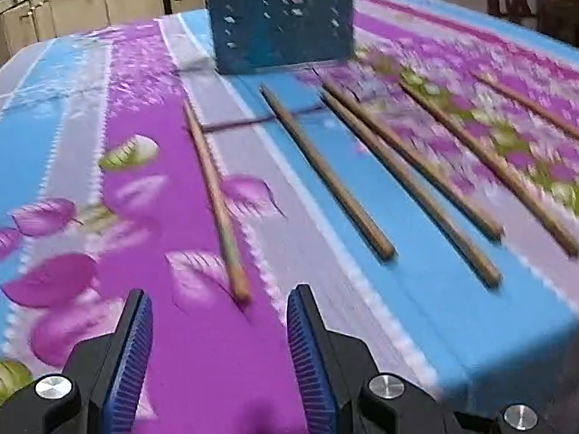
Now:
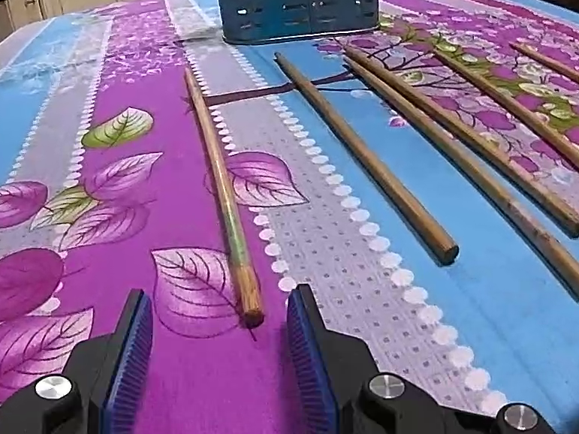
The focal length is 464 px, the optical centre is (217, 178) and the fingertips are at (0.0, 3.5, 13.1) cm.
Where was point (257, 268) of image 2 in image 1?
[246, 265]
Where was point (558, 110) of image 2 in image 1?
[503, 135]
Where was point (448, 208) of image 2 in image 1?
[394, 221]
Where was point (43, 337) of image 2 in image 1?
[86, 319]
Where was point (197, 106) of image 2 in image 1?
[195, 134]
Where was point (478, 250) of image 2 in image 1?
[414, 253]
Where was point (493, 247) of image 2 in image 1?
[426, 251]
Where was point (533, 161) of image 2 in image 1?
[471, 182]
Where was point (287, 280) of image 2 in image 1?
[269, 275]
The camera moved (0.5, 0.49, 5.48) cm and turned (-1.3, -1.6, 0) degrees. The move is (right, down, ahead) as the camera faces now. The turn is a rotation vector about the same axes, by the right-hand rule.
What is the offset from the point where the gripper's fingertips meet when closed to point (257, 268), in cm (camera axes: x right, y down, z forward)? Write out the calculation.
Same point in image 1: (246, 265)
Lens distortion: too large to triangulate
Depth by eye ≈ 15.4 cm
Right of the camera = (x − centre x) × depth ÷ focal length = (257 − 217) × 15.4 ÷ 464 = 1.3 cm
Down from the camera = (y − centre y) × depth ÷ focal length = (268 − 178) × 15.4 ÷ 464 = 3.0 cm
Offset = (right, down, depth) − fingertips = (1.3, 3.0, 15.4) − (0.0, 3.5, 13.1) = (1.3, -0.5, 2.3) cm
If I closed now, would that point be between the fingertips? no
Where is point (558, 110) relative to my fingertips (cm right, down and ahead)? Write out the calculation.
Same point in image 1: (503, 135)
Lens distortion: too large to triangulate
Depth by eye ≈ 22.2 cm
Right of the camera ≈ 20.6 cm
Down from the camera ≈ -4.1 cm
Offset = (right, down, depth) − fingertips = (20.6, -4.1, 22.2) − (0.0, 3.5, 13.1) = (20.6, -7.6, 9.1) cm
If I closed now, would that point be between the fingertips? no
